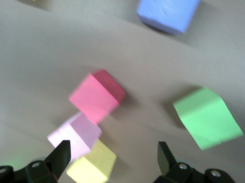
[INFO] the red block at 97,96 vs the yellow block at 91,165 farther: yellow block
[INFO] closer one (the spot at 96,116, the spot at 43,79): spot at 96,116
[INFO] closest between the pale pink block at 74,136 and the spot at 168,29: spot at 168,29
